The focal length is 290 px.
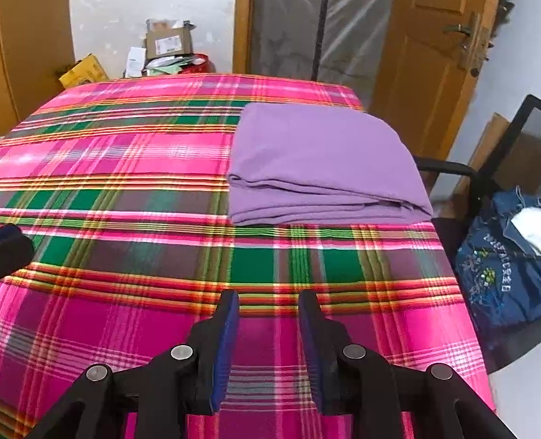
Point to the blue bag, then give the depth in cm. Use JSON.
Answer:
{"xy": [514, 270], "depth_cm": 42.5}

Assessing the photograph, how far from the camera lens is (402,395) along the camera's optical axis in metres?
0.063

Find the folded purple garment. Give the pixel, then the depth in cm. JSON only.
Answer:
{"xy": [319, 163], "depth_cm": 28.6}

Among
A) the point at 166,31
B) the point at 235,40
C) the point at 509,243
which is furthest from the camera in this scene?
the point at 235,40

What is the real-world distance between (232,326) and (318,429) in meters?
0.114

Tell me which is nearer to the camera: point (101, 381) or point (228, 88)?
point (101, 381)

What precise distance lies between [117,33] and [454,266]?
1.756 metres

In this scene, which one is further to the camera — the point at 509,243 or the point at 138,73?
the point at 138,73

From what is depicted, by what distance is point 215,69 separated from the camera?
1311 mm

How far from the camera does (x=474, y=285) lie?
1.689 ft

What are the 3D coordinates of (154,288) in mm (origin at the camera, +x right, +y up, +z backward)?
(-95, -56, -216)

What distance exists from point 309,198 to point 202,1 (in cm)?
133.8

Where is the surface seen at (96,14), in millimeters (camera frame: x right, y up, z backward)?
(-925, 1099, -1018)

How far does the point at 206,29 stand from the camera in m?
1.159

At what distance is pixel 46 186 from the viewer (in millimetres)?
297

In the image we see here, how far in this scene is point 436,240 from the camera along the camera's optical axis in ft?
0.913

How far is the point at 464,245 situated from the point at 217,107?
2.080 ft

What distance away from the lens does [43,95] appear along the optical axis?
100.2 centimetres

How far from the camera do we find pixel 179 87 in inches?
21.50
